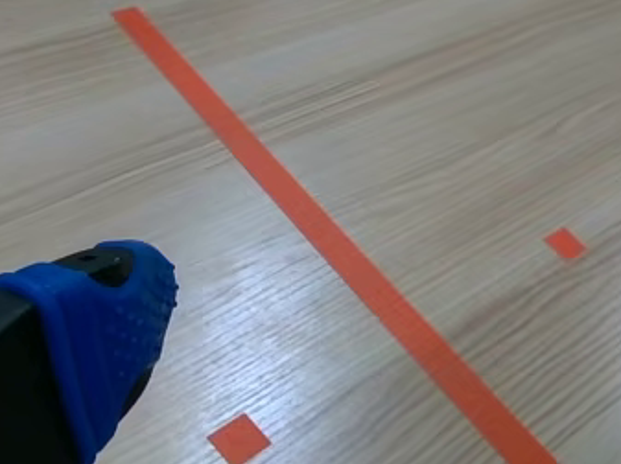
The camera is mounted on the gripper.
Of the two, the surface at (538, 275) and the surface at (343, 385), the one nearest the camera is the surface at (343, 385).
Of the two, the surface at (26, 315) and the surface at (269, 111), the one nearest the camera is the surface at (26, 315).
The camera sees the surface at (133, 69) at a depth of 19.1 inches.
The distance from the camera to the surface at (257, 63) comes out to 19.7 inches.
The surface at (498, 43) is at a depth of 21.3 inches.
The straight-line distance between the surface at (538, 275) and the surface at (343, 385) is 5.2 inches.
